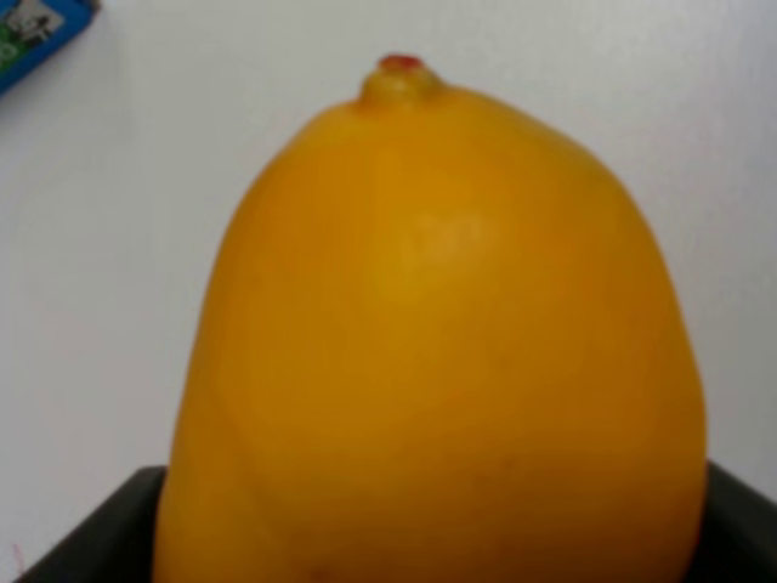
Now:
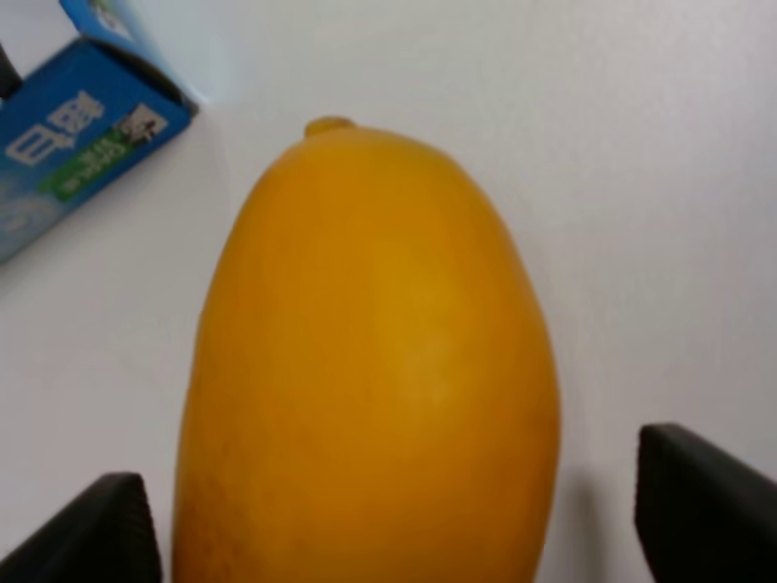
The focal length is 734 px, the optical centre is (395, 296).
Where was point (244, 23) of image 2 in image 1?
out of view
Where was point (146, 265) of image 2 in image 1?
[46, 184]
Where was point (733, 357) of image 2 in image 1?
[688, 271]
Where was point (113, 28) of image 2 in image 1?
out of view
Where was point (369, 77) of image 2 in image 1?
out of view
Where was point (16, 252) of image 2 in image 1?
out of view
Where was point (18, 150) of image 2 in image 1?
out of view
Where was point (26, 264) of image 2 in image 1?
out of view
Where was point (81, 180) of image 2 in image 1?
out of view
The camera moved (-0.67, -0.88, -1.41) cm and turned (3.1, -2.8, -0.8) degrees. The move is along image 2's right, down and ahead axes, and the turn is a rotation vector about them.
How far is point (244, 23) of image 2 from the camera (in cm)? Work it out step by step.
Match in image 1: out of view, so can't triangulate
Depth ≈ 18.1 cm
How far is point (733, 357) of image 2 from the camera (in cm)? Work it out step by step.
Match in image 1: (688, 271)
Lens distortion: small
Without the rotation = (688, 271) rotated by (-3.1, 2.8, 0.8) degrees = (730, 315)
Disparity in y = 315 - 357 = -42 px
Pixels from centre = 315 - 296 = 19 px
Depth = (focal length · move down - pixels from centre · move ahead) / disparity = (734 · (-0.88) - 19 · (-1.41)) / (-42) = (-645.92 - (-26.79)) / (-42) = -619.13 / (-42) = 14.7 cm
